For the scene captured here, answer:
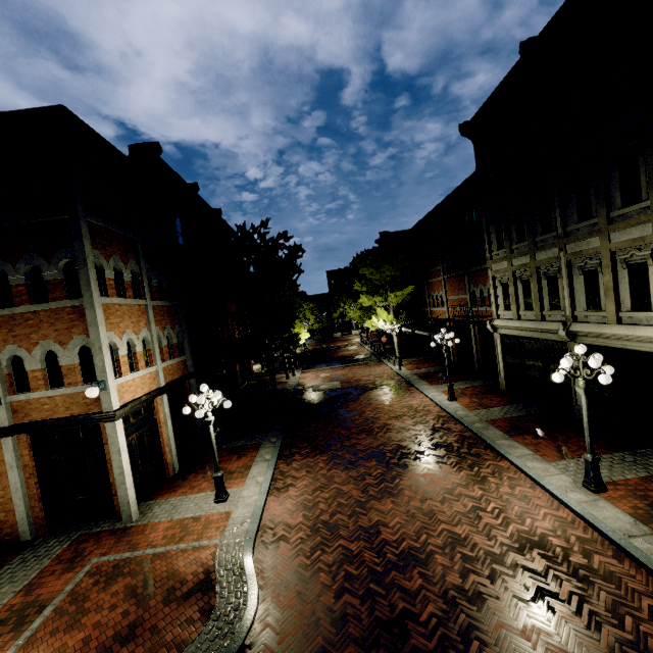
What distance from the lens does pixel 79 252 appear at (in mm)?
9234

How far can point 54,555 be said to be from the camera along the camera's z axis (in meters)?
8.64

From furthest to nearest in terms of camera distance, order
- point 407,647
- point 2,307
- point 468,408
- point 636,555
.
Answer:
1. point 468,408
2. point 2,307
3. point 636,555
4. point 407,647

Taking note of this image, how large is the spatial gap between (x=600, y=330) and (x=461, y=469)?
631cm

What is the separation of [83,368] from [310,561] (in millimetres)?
8326

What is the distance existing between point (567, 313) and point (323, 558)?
11523 mm

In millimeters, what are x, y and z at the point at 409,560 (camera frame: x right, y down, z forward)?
(1786, 5029, 7012)

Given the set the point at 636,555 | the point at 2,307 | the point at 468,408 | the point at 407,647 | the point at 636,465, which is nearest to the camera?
the point at 407,647

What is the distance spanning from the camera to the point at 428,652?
5156 mm

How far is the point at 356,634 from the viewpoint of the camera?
5.60 metres

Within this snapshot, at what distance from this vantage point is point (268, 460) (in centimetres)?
1255

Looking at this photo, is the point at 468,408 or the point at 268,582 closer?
the point at 268,582

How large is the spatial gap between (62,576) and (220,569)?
4013mm

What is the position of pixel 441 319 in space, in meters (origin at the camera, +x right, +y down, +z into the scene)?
(9.45, -0.55, 26.89)

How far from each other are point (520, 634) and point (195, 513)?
27.2 ft

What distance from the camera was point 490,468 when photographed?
33.1ft

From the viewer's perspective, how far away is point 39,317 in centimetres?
945

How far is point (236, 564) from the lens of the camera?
292 inches

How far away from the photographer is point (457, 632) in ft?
17.7

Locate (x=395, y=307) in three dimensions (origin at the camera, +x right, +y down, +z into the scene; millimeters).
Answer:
(6078, -1666, 28812)

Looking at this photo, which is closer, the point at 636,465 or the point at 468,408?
the point at 636,465

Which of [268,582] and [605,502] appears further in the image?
[605,502]

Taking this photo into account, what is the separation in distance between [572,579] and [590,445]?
3.38m
